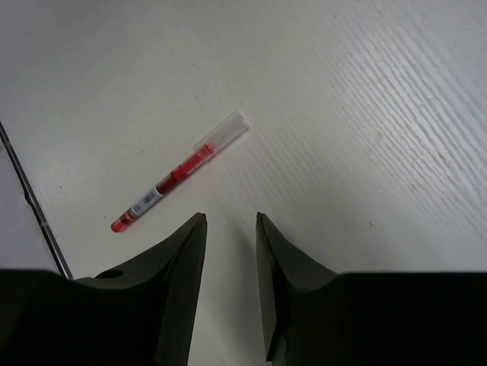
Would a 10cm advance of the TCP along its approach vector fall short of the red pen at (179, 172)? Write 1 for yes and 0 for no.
0

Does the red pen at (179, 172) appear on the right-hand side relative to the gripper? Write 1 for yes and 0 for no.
0

